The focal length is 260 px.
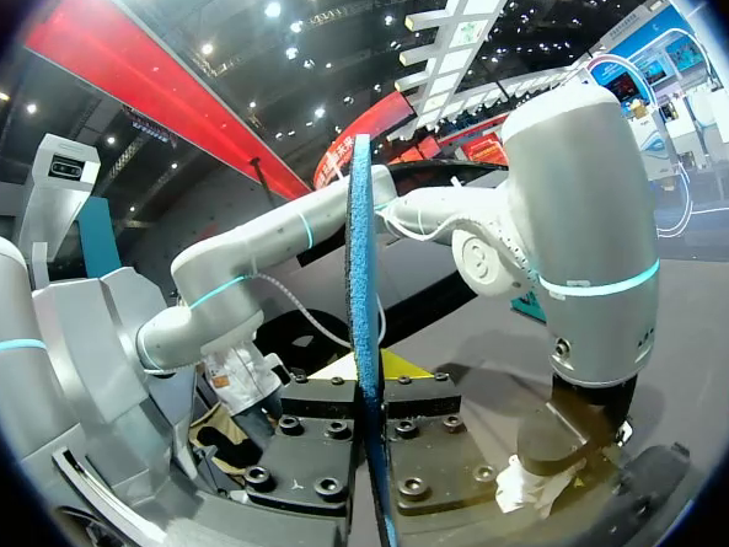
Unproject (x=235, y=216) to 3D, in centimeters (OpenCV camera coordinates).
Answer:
(-316.3, -134.1, 572.3)

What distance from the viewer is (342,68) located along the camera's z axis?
14.959ft

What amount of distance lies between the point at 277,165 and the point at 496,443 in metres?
6.95

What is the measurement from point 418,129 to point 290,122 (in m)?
3.39

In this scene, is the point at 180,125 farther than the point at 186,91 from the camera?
Yes

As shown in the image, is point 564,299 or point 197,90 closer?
point 564,299

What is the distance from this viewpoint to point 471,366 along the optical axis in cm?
61.0

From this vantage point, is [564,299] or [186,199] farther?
[186,199]

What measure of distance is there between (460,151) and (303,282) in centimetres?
576.8

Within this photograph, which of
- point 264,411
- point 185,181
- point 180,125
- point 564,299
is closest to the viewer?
point 564,299

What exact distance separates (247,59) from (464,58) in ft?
17.64

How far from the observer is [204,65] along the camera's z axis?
10.190ft

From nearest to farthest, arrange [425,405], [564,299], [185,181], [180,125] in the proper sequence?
1. [425,405]
2. [564,299]
3. [180,125]
4. [185,181]

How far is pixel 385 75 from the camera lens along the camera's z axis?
16.981 ft

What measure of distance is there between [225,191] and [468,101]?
710.7 centimetres

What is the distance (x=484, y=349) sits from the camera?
645 mm

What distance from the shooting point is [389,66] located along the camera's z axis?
4.94 m

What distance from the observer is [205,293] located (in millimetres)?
385

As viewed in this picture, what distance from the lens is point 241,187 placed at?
18.754 feet

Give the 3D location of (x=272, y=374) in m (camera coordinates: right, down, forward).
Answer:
(-0.529, 0.584, 1.358)

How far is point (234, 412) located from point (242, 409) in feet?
0.20

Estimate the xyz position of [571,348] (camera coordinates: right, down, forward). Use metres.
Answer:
(0.133, 0.052, 0.125)

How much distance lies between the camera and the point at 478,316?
2.777 ft
